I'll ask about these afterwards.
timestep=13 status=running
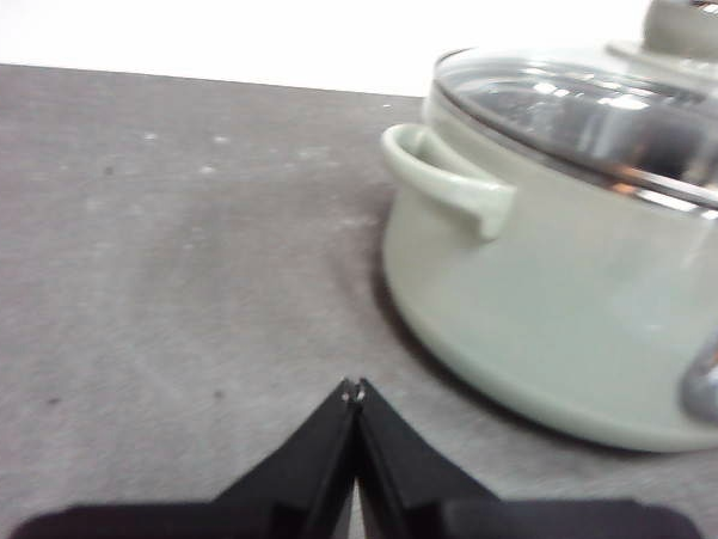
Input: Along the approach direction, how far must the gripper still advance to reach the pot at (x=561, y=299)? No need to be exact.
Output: Roughly 95 millimeters
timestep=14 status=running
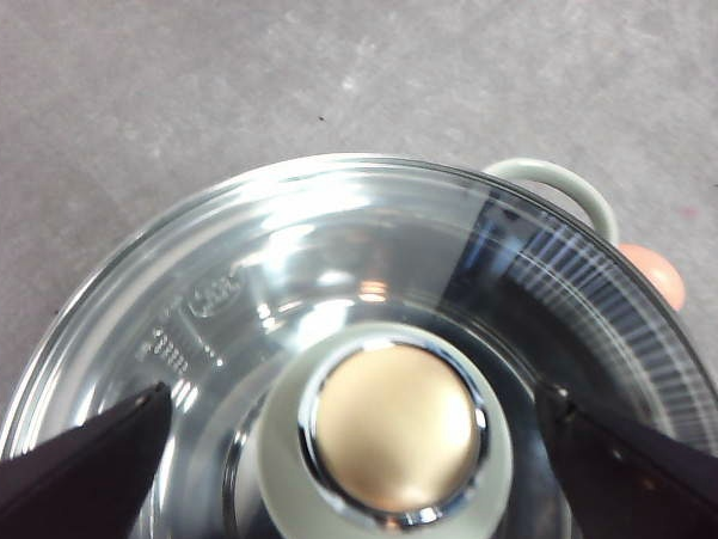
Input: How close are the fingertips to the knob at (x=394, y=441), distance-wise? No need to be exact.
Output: Roughly 14 millimeters
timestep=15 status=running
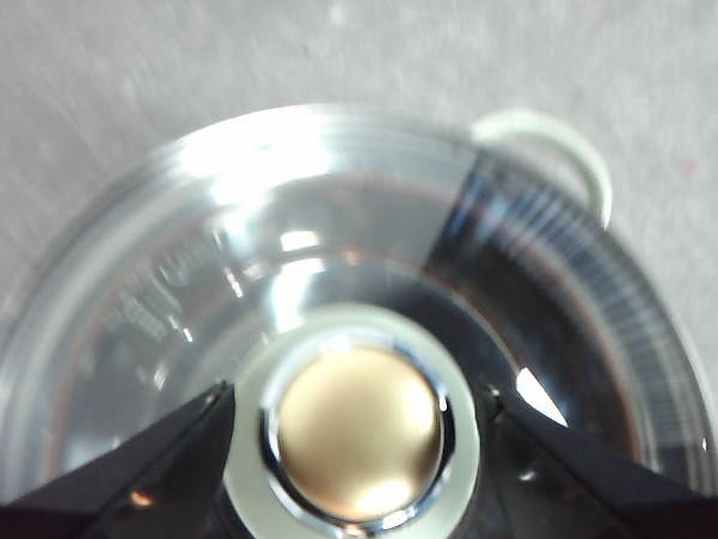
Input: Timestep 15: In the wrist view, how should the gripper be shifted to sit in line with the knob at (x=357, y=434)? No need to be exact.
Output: Right by 1 millimeter; down by 2 millimeters
